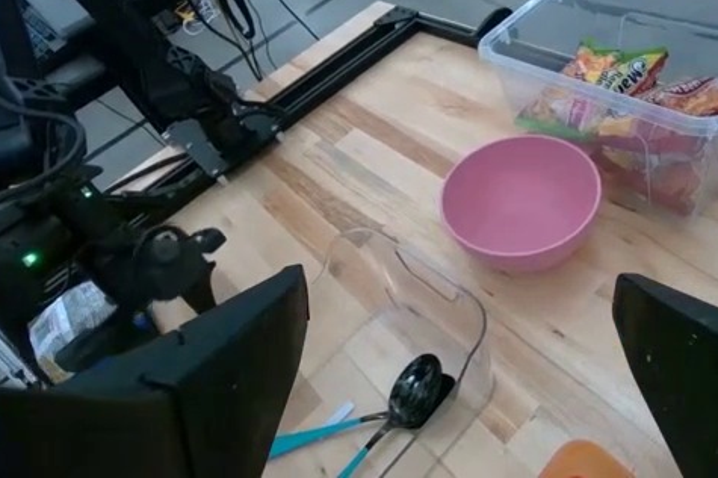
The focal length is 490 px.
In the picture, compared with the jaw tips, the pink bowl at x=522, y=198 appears higher.
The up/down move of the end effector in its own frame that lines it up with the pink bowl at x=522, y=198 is 12 centimetres down.
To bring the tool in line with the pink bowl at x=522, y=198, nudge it right.
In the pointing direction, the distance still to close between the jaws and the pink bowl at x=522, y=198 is 40 centimetres.
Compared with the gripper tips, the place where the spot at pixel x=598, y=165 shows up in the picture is higher.
